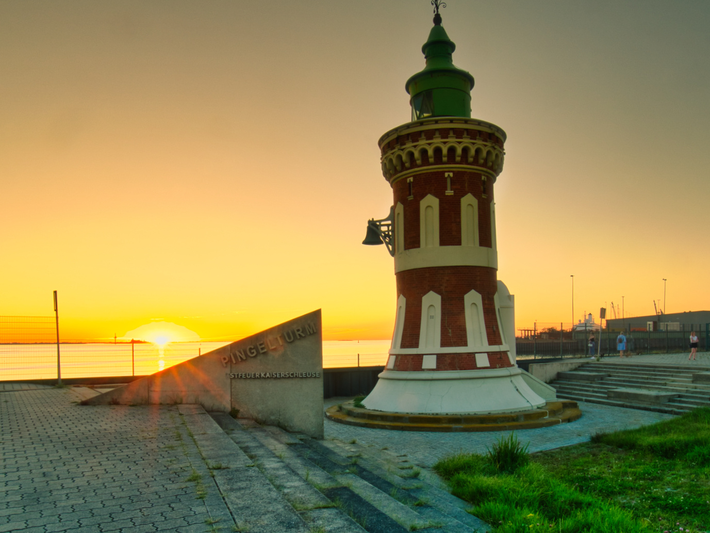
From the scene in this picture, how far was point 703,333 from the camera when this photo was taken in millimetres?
75920

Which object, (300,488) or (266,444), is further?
(266,444)

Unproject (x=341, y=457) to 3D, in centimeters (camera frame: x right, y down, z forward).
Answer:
(-24, 339, 1018)

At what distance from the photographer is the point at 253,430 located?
11.2 metres

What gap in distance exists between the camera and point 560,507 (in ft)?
22.6

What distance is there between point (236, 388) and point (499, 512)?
7.28 m

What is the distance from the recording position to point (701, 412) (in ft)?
49.7

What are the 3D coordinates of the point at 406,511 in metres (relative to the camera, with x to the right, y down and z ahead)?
(0.58, 2.75, 6.44)

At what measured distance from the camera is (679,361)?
25.9m

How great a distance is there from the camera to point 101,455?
8176mm

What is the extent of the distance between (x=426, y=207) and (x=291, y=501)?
12.6 m

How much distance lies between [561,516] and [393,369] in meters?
11.4

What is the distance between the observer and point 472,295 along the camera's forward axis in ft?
57.1

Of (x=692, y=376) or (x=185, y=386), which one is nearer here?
(x=185, y=386)

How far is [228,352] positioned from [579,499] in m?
7.95

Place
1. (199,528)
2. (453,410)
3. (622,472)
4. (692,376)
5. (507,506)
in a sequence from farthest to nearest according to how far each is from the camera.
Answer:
1. (692,376)
2. (453,410)
3. (622,472)
4. (507,506)
5. (199,528)

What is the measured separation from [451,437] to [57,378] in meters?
16.0

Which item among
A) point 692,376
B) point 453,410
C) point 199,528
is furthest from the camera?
point 692,376

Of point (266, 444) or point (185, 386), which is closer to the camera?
point (266, 444)

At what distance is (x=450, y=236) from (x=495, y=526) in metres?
11.8

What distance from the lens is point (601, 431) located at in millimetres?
14385

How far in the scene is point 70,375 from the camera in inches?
886

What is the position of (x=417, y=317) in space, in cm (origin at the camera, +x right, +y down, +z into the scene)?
(193, 155, 1763)
